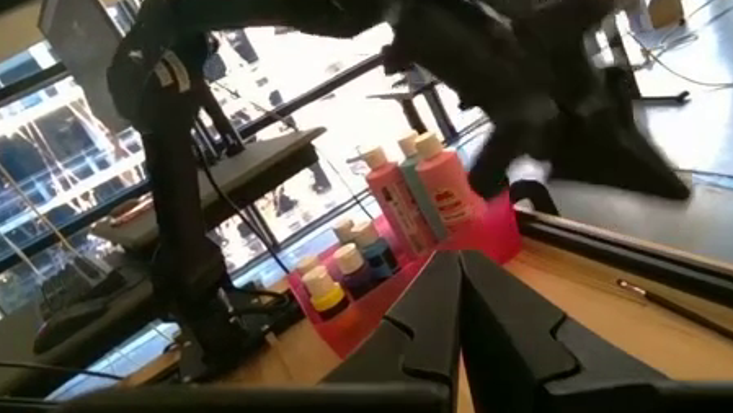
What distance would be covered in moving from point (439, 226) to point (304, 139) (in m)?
0.594

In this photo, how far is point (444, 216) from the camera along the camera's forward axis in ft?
1.887

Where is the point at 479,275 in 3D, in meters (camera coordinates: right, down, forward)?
(0.019, 0.012, 0.089)

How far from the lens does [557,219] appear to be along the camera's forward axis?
57.8 centimetres

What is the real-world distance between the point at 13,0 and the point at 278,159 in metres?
2.724

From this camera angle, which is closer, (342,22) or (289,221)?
(342,22)

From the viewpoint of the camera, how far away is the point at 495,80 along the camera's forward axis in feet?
1.036

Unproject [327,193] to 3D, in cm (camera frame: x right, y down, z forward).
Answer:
(-25.7, -9.5, 367.4)

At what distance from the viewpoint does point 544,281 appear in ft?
1.704

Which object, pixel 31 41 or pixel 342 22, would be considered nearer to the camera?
pixel 342 22

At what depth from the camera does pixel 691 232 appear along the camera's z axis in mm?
1776

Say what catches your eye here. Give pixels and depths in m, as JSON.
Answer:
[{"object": "thin dark brush", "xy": [691, 317], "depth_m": 0.380}]

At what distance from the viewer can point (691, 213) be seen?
6.134 feet

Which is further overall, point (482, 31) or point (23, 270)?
point (23, 270)

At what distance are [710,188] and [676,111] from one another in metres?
0.901

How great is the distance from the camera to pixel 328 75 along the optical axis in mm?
3703

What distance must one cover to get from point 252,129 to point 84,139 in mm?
970

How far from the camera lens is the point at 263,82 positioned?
140.93 inches
